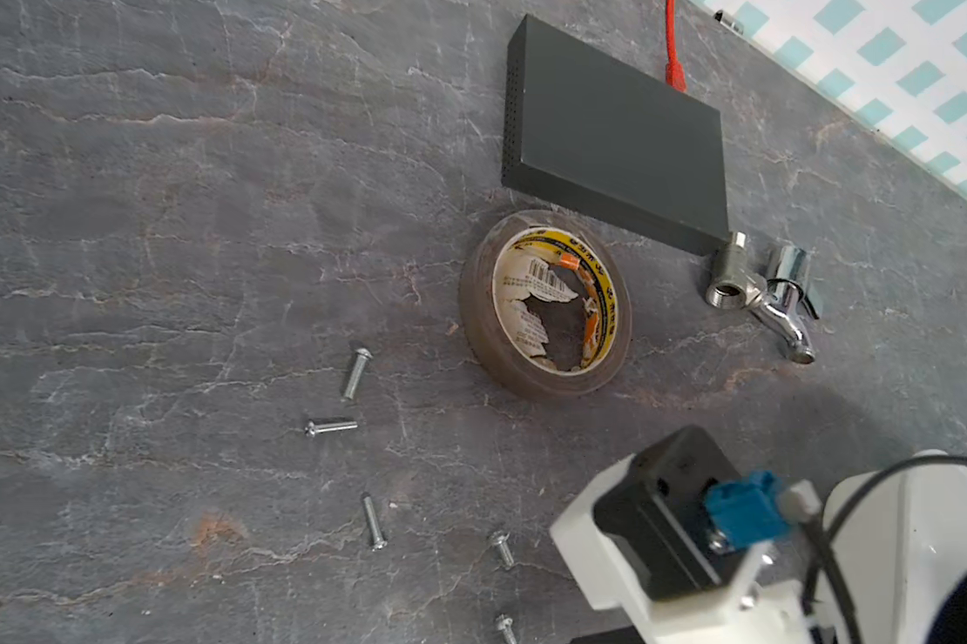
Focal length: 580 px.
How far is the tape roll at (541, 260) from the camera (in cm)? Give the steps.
Real size: about 9.9 cm
Edges: (528, 210), (560, 398)
Apparent size = sqrt((560 - 528)^2 + (398 - 210)^2) = 191 px
Distance = focal length * real size / apparent size = 580 * 9.9 / 191 = 30.1 cm
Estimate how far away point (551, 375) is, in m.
0.301
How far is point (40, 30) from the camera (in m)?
0.249
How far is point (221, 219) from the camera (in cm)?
26.5
